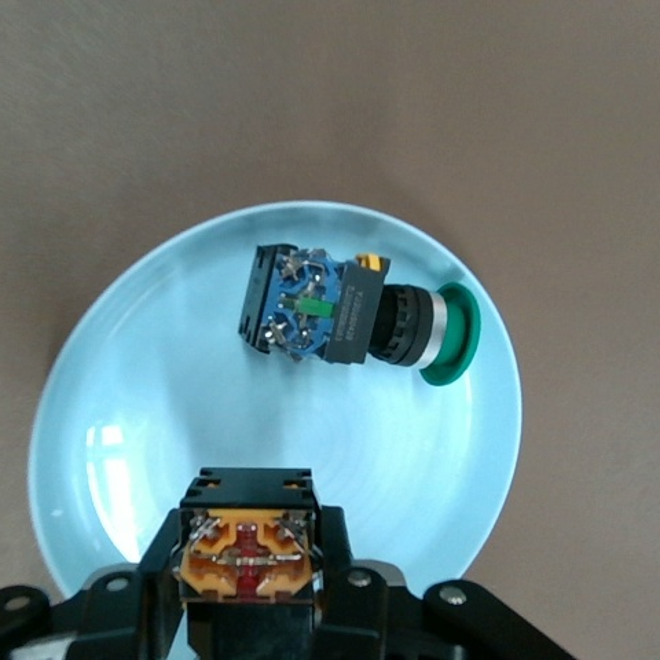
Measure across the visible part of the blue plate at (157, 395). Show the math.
Real size ~ 17.6 cm
Edge pixels: (41, 398), (520, 398)
Size in pixels = 520 - 41 = 479 px
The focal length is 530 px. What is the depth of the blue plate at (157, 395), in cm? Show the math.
Depth = focal length * real size / size in pixels = 530 * 17.6 / 479 = 19.5 cm
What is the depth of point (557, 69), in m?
0.211
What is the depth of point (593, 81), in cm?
21.7
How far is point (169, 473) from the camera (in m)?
0.198
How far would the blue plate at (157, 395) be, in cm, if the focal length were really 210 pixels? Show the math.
Depth = focal length * real size / size in pixels = 210 * 17.6 / 479 = 7.7 cm
